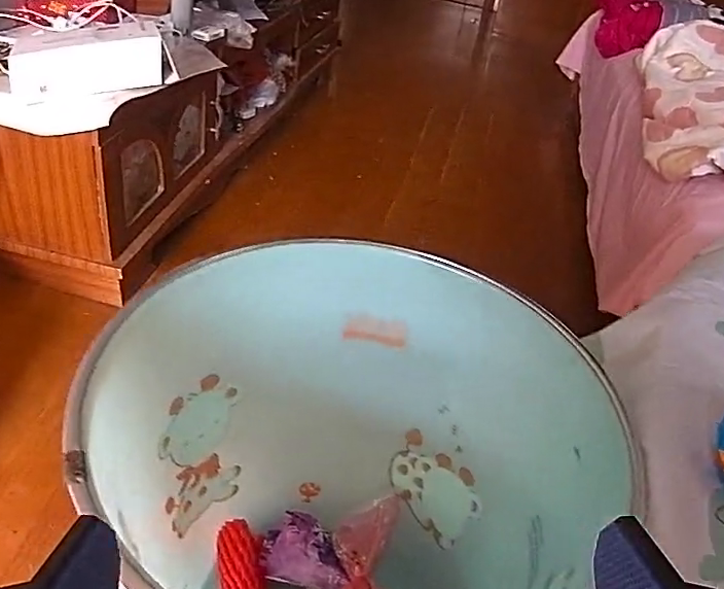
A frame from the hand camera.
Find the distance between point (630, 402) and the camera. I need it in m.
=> 0.260 meters
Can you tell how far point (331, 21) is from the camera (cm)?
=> 205.1 centimeters
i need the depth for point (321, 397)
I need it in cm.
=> 36.7 centimeters
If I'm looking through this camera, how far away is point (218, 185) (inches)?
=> 57.1 inches
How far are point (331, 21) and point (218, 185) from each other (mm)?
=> 943 millimeters
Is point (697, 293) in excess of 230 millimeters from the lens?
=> yes
